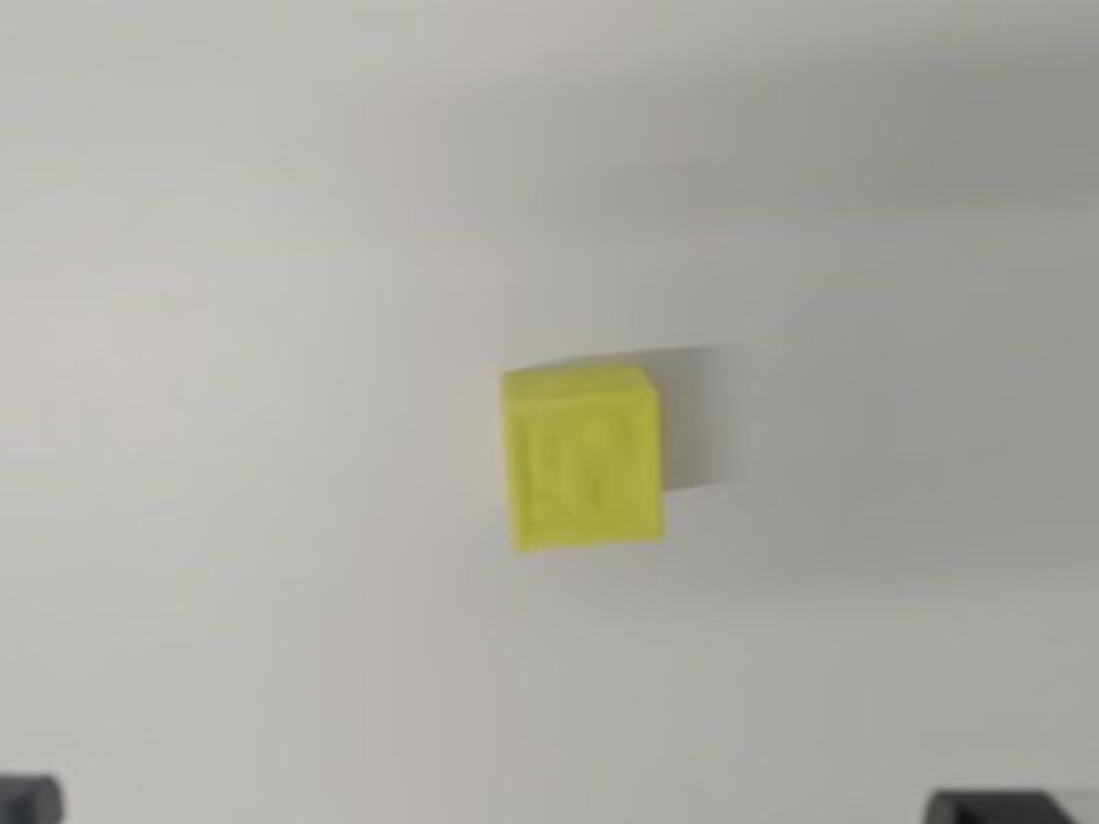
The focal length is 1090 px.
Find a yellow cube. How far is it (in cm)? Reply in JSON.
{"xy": [583, 461], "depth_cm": 37.9}
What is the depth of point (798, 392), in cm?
42.2
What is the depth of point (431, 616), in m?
0.449
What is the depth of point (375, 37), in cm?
38.6
